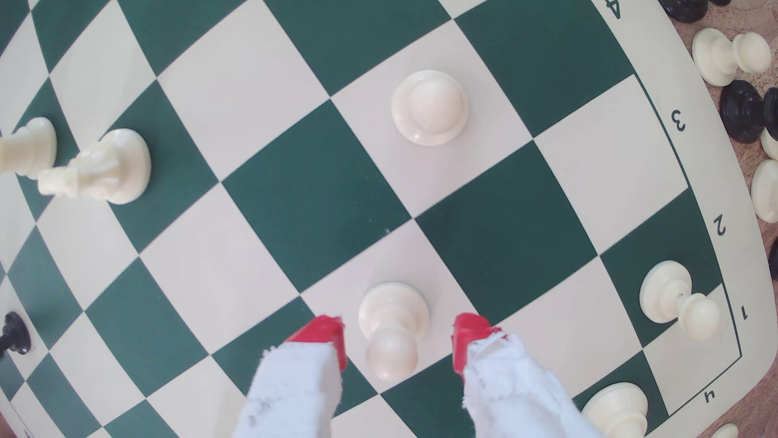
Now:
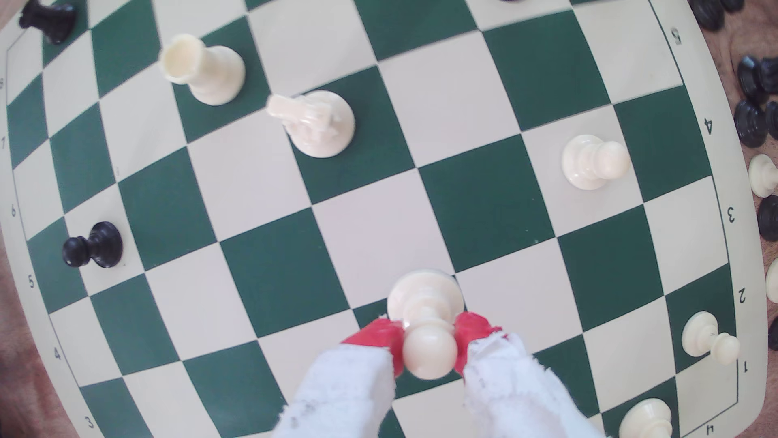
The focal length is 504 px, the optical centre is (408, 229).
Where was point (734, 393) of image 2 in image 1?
[735, 346]
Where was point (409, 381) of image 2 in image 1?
hidden
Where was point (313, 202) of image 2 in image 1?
[138, 251]
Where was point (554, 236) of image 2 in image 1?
[411, 218]
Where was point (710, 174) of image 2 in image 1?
[632, 72]
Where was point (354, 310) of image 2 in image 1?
[213, 356]
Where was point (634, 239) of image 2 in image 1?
[533, 190]
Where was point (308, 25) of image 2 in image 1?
[92, 65]
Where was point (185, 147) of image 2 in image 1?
[35, 226]
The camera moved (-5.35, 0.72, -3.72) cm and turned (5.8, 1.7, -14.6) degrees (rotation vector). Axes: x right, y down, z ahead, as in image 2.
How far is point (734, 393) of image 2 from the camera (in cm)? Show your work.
Same point in image 1: (735, 346)
Lens distortion: too large to triangulate
Estimated depth ~ 17.2 cm
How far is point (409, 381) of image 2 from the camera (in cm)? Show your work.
Same point in image 1: hidden, so can't triangulate
Estimated depth ~ 17.1 cm
